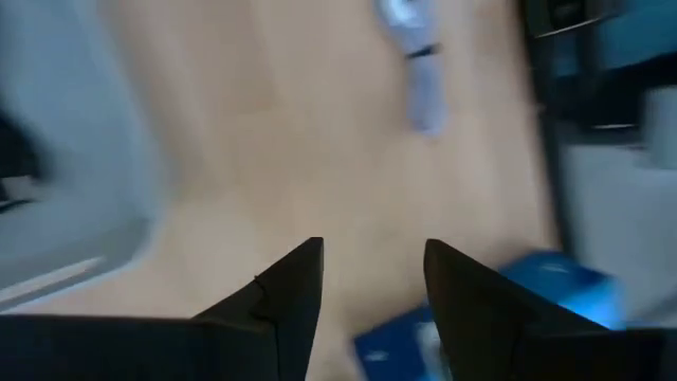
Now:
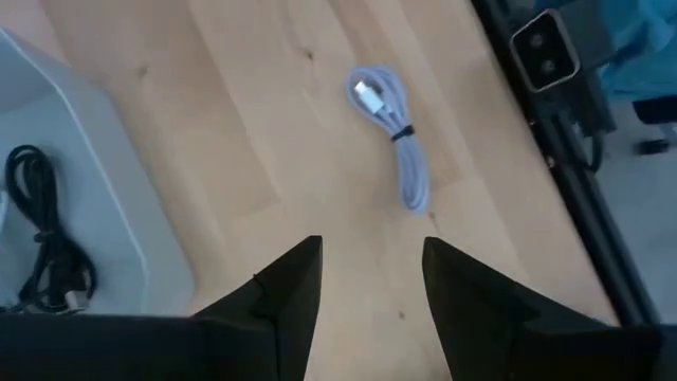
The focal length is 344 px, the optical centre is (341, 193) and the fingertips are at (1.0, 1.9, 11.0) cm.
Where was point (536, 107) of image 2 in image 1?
[538, 53]
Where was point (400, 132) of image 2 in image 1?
[419, 51]
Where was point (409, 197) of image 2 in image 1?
[418, 118]
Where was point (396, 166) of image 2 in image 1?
[408, 85]
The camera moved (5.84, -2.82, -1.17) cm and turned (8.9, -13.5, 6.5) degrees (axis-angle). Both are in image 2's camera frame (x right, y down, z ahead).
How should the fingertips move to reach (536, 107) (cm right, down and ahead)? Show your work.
Match in image 1: (538, 53)
Lens distortion: small
Corrected for the turn = (538, 53) rotated by (-8.9, 13.5, -6.5) degrees = (630, 65)
Parallax in x = 630 - 536 = 94 px
Pixels from centre = 630 - 341 = 289 px
Depth = (focal length * move right - pixels from centre * move ahead) / parallax = (344 * 5.84 - 289 * (-1.17)) / 94 = (2008.96 - (-338.13)) / 94 = 2347.09 / 94 = 25.0 cm
Right of the camera ≈ 14.4 cm
Down from the camera ≈ -6.3 cm
Offset = (right, down, depth) - fingertips = (14.4, -6.3, 25.0) - (1.0, 1.9, 11.0) = (13.4, -8.2, 14.0) cm
Between the fingers? no
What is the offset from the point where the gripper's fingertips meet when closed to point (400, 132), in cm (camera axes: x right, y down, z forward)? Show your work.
Match in image 1: (419, 51)
Lens distortion: small
Corrected for the turn = (419, 51) rotated by (-8.9, 13.5, -6.5) degrees = (489, 89)
Parallax in x = 489 - 400 = 89 px
Pixels from centre = 489 - 341 = 148 px
Depth = (focal length * move right - pixels from centre * move ahead) / parallax = (344 * 5.84 - 148 * (-1.17)) / 89 = (2008.96 - (-173.16)) / 89 = 2182.12 / 89 = 24.5 cm
Right of the camera = (x - centre x) * depth / focal length = (400 - 341) * 24.5 / 344 = 4.2 cm
Down from the camera = (y - centre y) * depth / focal length = (132 - 193) * 24.5 / 344 = -4.3 cm
Offset = (right, down, depth) - fingertips = (4.2, -4.3, 24.5) - (1.0, 1.9, 11.0) = (3.2, -6.2, 13.5) cm
Between the fingers? no
